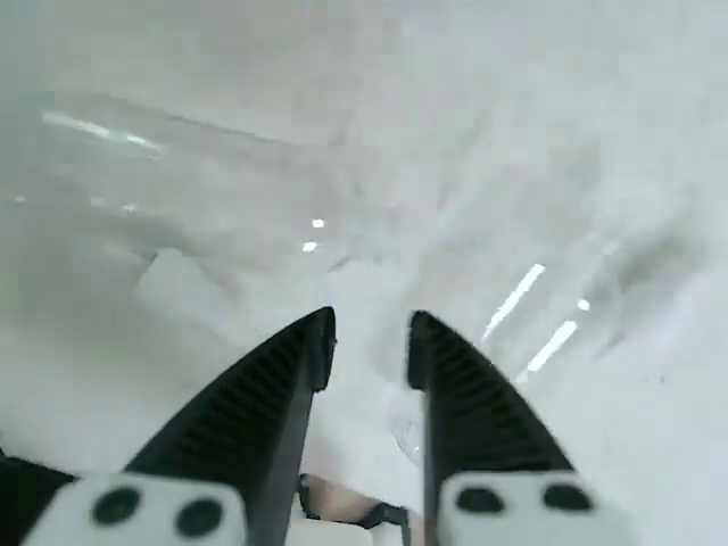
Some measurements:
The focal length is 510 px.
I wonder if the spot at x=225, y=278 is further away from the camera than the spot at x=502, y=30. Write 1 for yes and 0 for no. 1
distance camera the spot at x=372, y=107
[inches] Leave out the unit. 6.5
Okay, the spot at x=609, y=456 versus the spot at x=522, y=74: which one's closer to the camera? spot at x=522, y=74
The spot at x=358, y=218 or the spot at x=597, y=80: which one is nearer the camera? spot at x=597, y=80
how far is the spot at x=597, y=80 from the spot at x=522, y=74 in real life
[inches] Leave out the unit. 0.9
